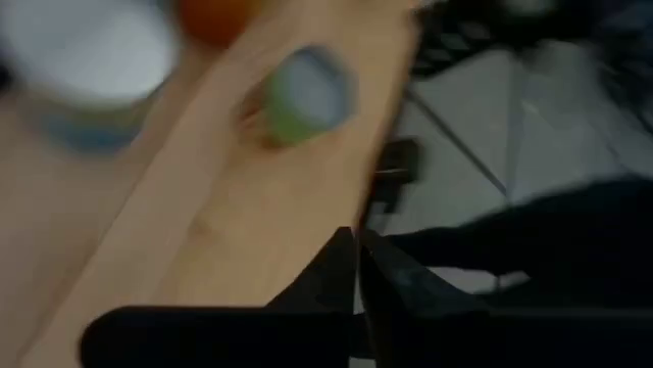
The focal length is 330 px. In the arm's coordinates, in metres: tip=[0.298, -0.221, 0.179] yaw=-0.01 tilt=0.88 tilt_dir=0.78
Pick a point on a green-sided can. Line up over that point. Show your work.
Green-sided can: at (306, 92)
Going straight down, the gripper lands at: (185, 257)
Gap right in the picture ≈ 0.059 m
Gap up in the picture ≈ 0.126 m
Picture right, in the arm's axes = (cos(yaw), sin(yaw)) = (cos(-0.01), sin(-0.01)) = (1.000, -0.010)
Picture up, in the arm's axes = (-sin(yaw), cos(yaw)) = (0.010, 1.000)
Move = gap right · picture right + gap up · picture up = 0.059 · (1.000, -0.010) + 0.126 · (0.010, 1.000) = (0.060, 0.125) m
Goal = tip + move = (0.298, -0.221) + (0.060, 0.125) = (0.358, -0.096) m
Distance to move = √(0.060² + 0.125²) = 0.139 m
Lined up to begin with (within 0.02 m)? 0.139 ≥ 0.02, so no
